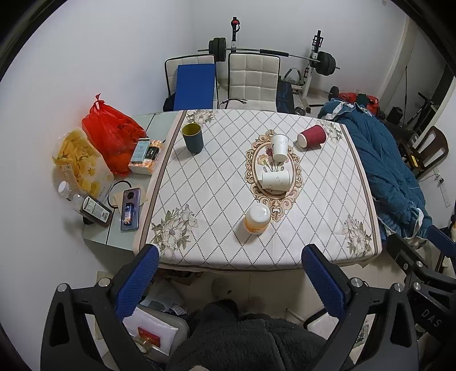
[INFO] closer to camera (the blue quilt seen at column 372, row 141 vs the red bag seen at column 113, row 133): The red bag.
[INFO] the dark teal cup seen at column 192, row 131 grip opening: 65 mm.
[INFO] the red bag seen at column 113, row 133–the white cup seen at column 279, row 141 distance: 629 mm.
